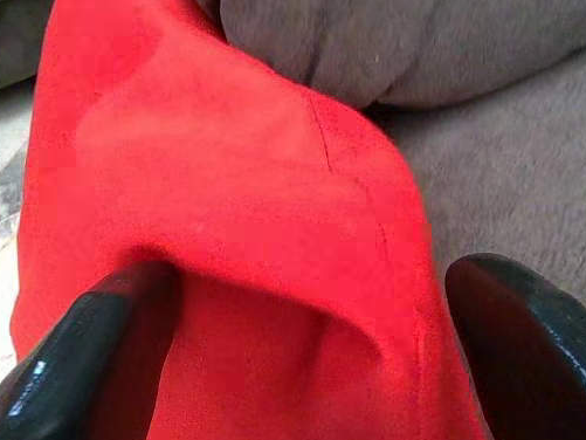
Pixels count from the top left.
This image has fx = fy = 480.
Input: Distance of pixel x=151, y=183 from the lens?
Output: 10.4 centimetres
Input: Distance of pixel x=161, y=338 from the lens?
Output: 8.9 centimetres
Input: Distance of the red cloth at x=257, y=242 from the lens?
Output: 8.6 centimetres
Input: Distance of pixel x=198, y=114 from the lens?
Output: 12.3 centimetres
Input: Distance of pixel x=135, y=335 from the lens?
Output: 7.3 centimetres
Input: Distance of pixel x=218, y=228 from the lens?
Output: 8.8 centimetres
